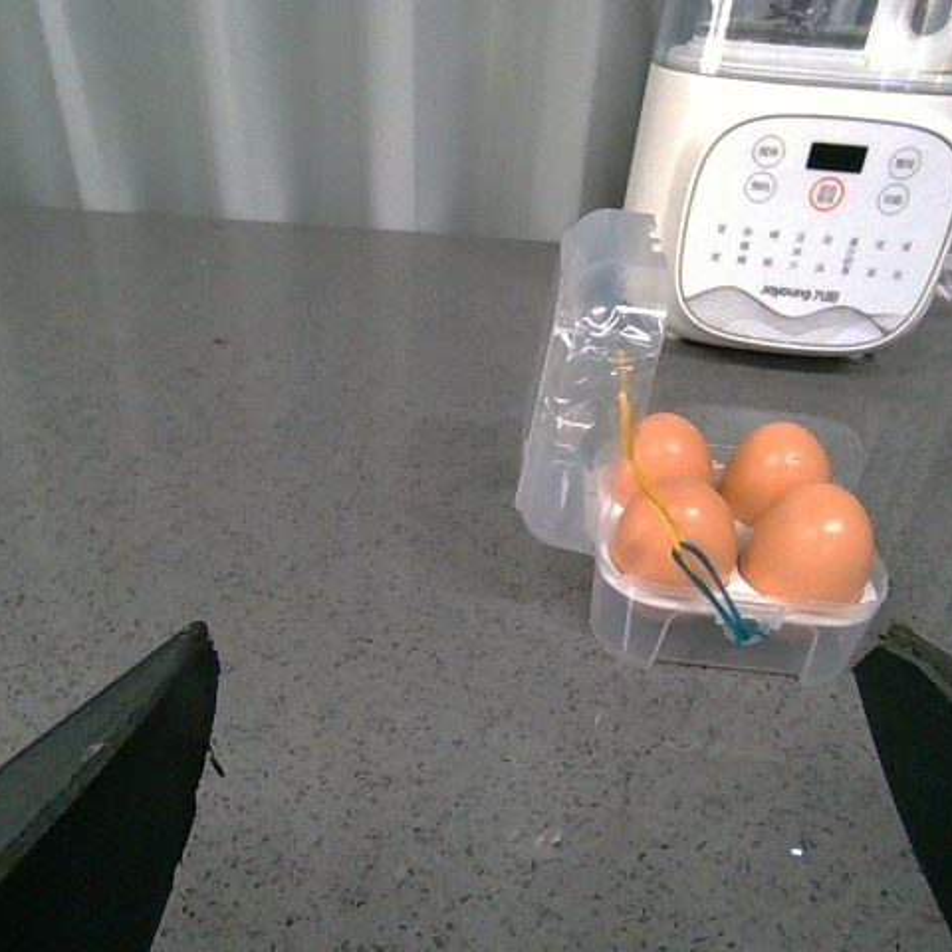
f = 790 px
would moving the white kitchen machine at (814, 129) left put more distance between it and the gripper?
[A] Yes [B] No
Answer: B
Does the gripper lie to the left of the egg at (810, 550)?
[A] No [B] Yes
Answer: B
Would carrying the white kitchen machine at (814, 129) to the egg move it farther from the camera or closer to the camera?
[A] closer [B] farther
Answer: A
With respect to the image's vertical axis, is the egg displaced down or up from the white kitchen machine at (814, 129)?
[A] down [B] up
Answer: A
